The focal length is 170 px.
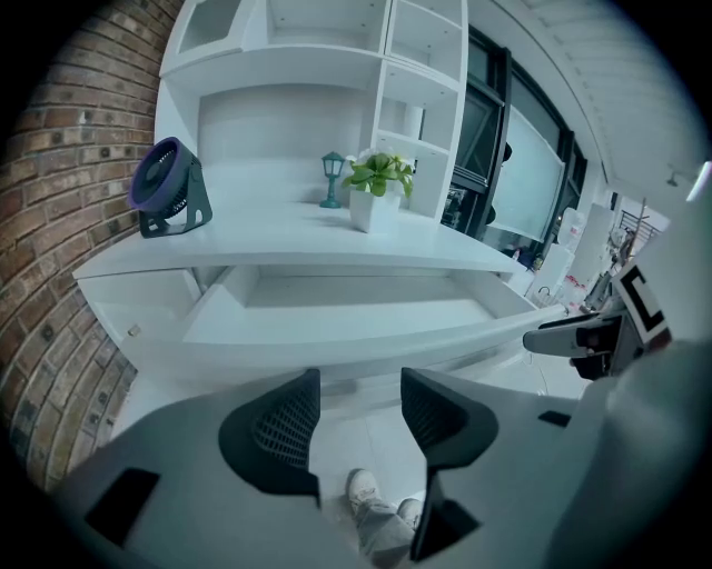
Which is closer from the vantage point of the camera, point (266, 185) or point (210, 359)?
point (210, 359)

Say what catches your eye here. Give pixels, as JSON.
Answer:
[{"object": "pale shoe", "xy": [363, 489]}]

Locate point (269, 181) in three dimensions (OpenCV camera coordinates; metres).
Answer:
(-0.377, -0.448, 0.596)

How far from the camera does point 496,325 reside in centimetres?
13.0

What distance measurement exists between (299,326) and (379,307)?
0.492ft

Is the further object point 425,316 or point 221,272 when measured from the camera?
point 425,316

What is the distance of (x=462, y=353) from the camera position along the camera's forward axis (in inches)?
4.89

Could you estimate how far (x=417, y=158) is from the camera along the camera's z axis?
58.3 centimetres

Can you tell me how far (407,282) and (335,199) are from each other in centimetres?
38.6

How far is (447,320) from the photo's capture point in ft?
1.005

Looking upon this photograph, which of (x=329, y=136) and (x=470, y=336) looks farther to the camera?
(x=329, y=136)

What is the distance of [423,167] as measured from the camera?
578 millimetres

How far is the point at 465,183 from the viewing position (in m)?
1.073

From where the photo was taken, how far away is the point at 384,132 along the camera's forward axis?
1.261ft

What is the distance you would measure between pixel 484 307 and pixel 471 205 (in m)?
1.397

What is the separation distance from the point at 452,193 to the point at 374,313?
58.87 inches

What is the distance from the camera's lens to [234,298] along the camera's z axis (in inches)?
9.07

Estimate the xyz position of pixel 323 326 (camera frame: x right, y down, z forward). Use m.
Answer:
(-0.057, 0.062, 0.261)
